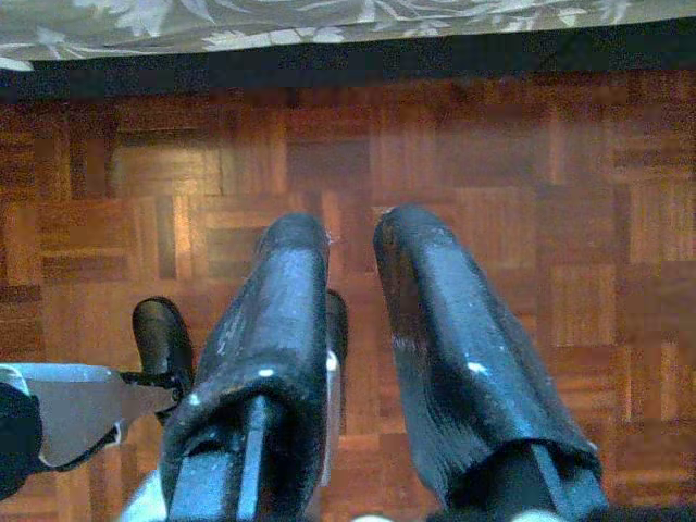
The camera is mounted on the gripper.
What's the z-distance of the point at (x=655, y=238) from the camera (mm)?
Roughly 720mm.
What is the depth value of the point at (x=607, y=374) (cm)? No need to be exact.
Roughly 74cm.
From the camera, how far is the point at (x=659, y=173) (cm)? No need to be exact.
Roughly 71cm.
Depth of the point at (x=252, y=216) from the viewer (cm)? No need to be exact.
Roughly 69cm.
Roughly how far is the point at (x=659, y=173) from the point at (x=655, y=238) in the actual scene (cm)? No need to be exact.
Roughly 11cm.
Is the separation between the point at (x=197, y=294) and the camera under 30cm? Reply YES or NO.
NO.
